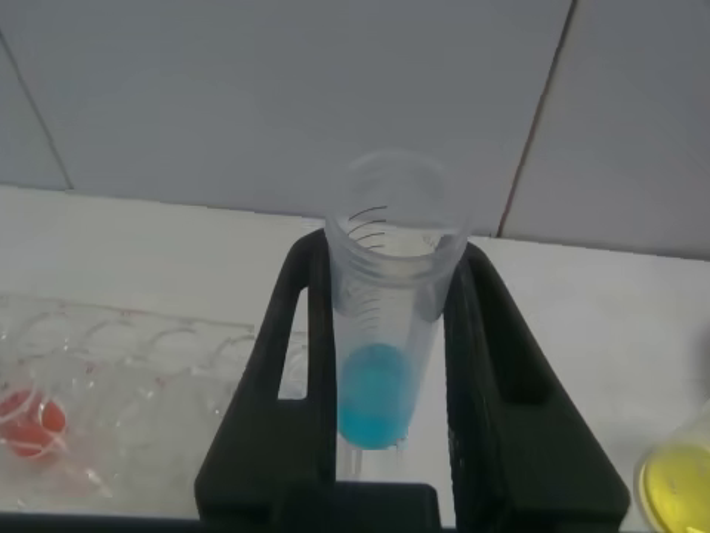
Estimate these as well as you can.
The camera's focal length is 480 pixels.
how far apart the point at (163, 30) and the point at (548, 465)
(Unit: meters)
They're about 0.369 m apart.

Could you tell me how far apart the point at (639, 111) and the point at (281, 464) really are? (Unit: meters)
My estimate is 0.363 m.

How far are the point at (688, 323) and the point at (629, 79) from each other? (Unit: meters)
Straight line: 0.186 m.

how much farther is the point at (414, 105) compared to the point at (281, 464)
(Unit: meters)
About 0.284 m further away.

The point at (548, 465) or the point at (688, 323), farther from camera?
It would be the point at (688, 323).

